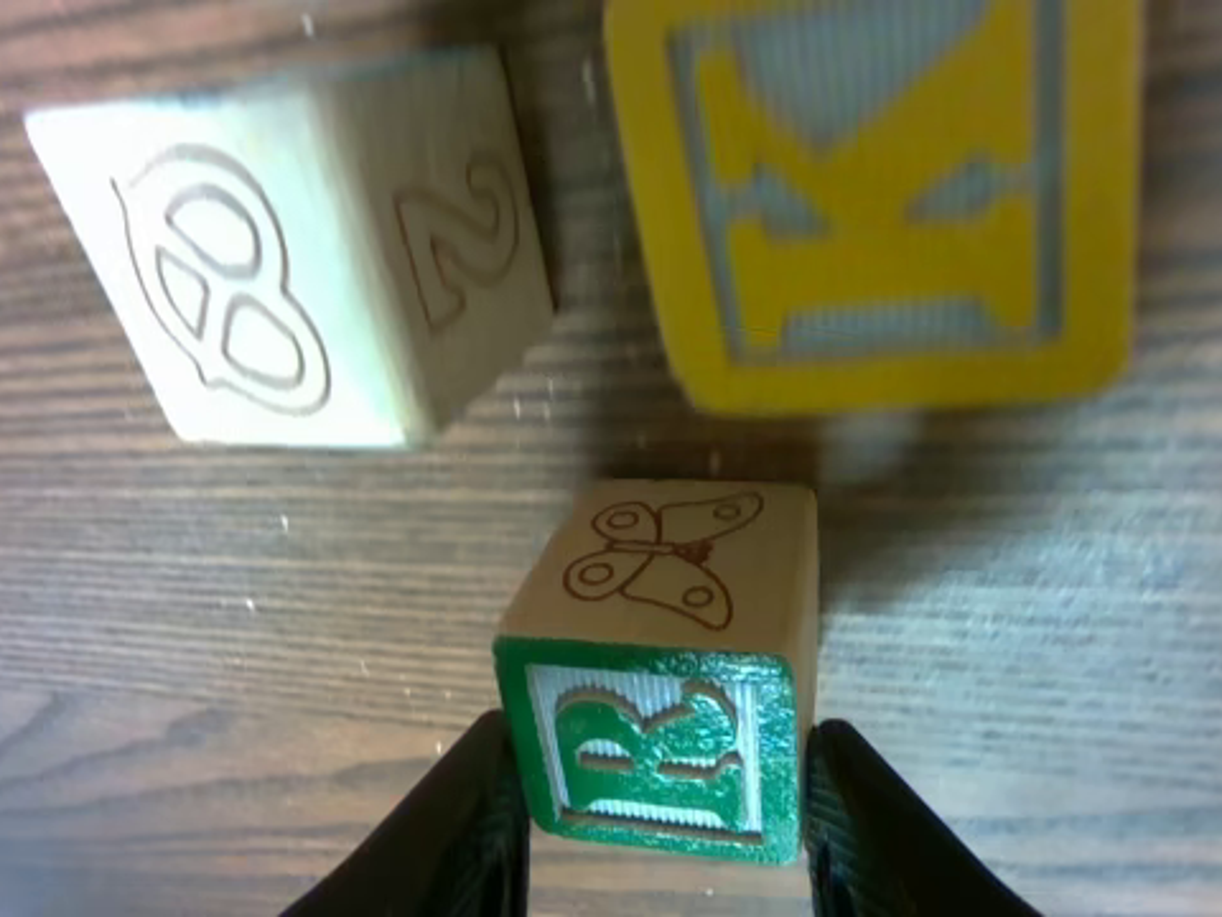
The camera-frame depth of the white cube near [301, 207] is 64 millimeters.
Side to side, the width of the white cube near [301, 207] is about 39 millimeters.
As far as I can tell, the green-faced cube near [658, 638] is 78 millimeters from the camera.
